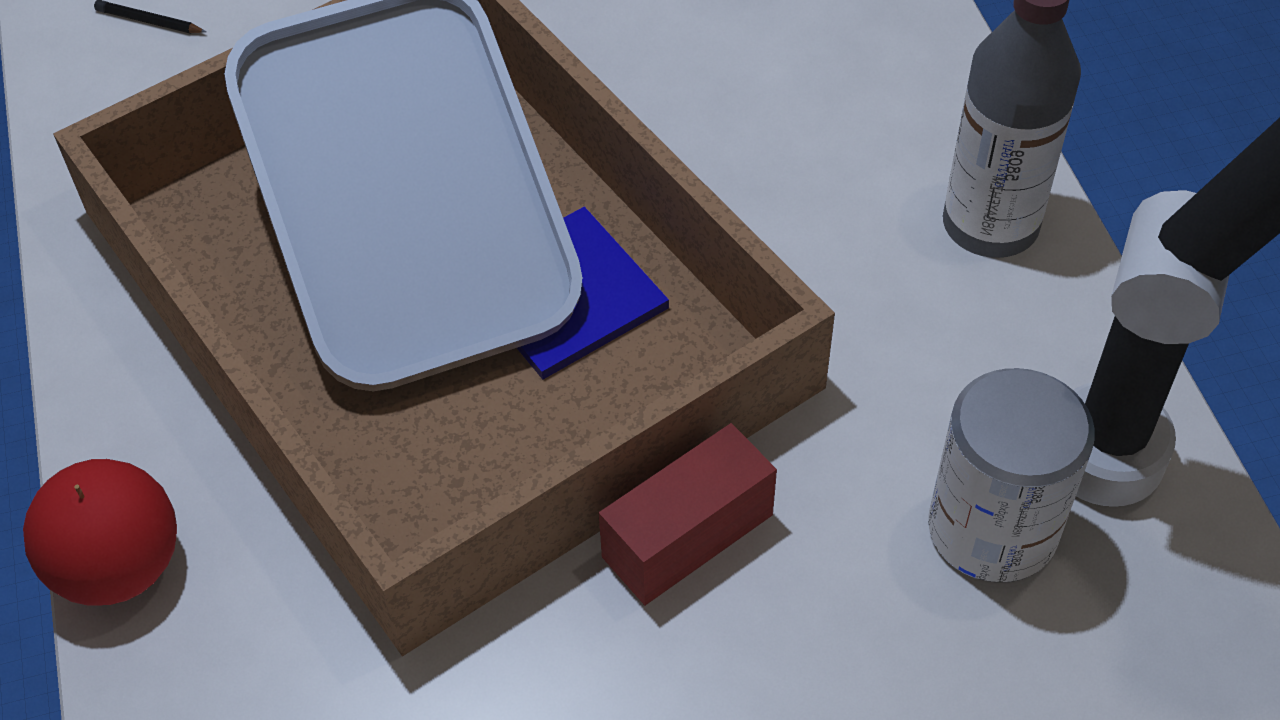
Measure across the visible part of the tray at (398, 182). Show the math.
Actual size ≈ 16.7 cm
Opposite edges: (273, 225), (532, 137)
Size in the image = √((532 - 273)² + (225 - 137)²) = 274 px
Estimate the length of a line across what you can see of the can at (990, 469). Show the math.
Actual size ≈ 7.2 cm
Opposite edges: (942, 453), (1074, 497)
Size in the image = √((1074 - 942)² + (497 - 453)²) = 139 px
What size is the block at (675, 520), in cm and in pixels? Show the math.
Actual size ≈ 10.4 cm
Opposite edges: (611, 566), (764, 458)
Size in the image = √((764 - 611)² + (566 - 458)²) = 187 px
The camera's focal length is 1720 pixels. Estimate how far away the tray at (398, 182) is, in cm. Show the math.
Distance = focal length × actual size / size in the image = 1720 × 16.7 / 274 = 104.8 cm
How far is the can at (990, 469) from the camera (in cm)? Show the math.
Distance = focal length × actual size / size in the image = 1720 × 7.2 / 139 = 89.1 cm
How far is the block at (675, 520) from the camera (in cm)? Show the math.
Distance = focal length × actual size / size in the image = 1720 × 10.4 / 187 = 95.7 cm
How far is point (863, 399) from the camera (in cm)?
103.9
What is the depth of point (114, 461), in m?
0.948
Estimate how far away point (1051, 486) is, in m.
0.880
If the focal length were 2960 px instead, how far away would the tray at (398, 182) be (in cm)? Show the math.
Distance = focal length × actual size / size in the image = 2960 × 16.7 / 274 = 180.4 cm
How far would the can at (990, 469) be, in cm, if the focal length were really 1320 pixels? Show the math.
Distance = focal length × actual size / size in the image = 1320 × 7.2 / 139 = 68.4 cm
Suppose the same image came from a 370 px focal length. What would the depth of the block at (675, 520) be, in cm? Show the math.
Distance = focal length × actual size / size in the image = 370 × 10.4 / 187 = 20.6 cm
